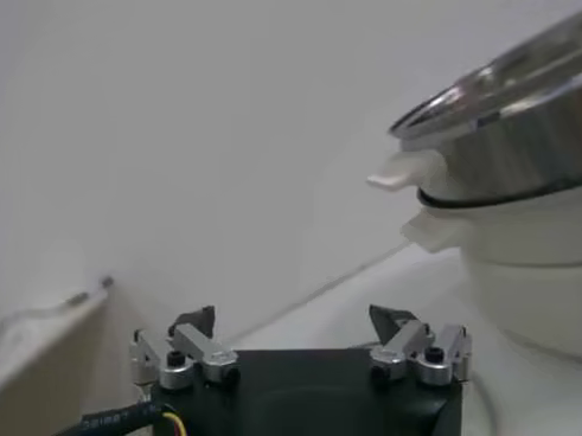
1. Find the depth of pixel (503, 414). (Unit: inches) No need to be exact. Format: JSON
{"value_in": 12}
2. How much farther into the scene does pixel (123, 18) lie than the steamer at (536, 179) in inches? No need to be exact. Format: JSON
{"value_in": 14}
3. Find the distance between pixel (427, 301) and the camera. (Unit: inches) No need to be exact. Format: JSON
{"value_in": 20}
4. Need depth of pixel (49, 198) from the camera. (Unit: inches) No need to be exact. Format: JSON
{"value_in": 26}
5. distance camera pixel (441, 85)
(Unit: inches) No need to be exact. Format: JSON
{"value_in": 26}
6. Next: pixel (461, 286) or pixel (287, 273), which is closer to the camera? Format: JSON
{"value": "pixel (461, 286)"}
